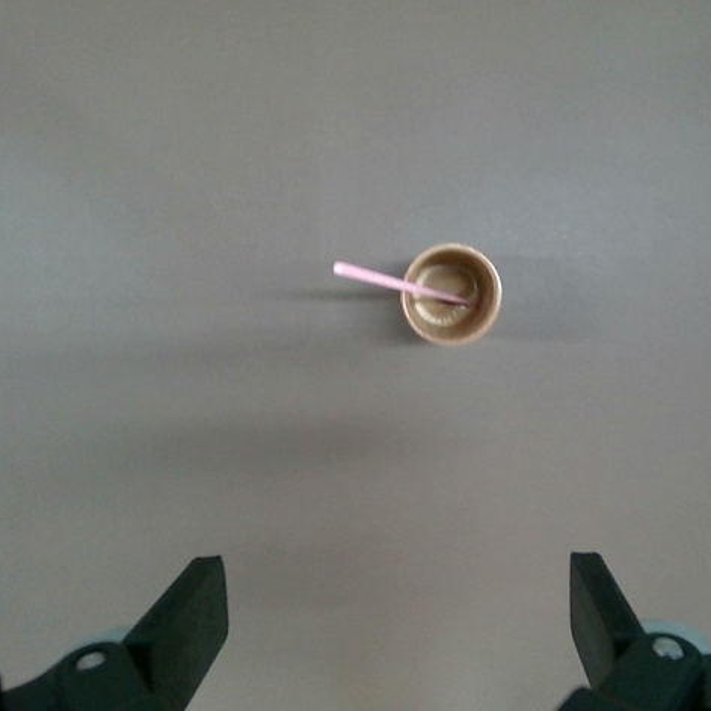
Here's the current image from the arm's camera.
[INFO] the chopstick near (399, 283) distance (gripper tips): 32.9 cm
